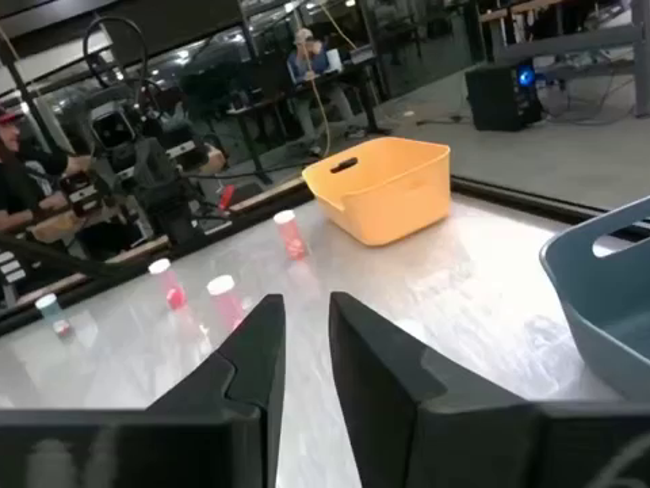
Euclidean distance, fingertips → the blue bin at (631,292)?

Measured at the fingertips, my distance to the blue bin is 29.4 cm.

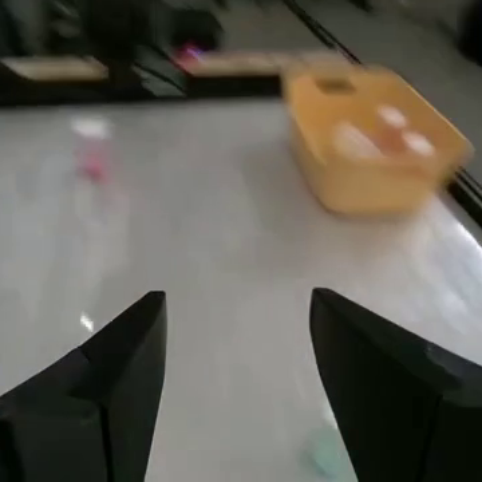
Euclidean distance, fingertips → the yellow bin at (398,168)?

Measured at the fingertips, my distance to the yellow bin is 34.7 cm.

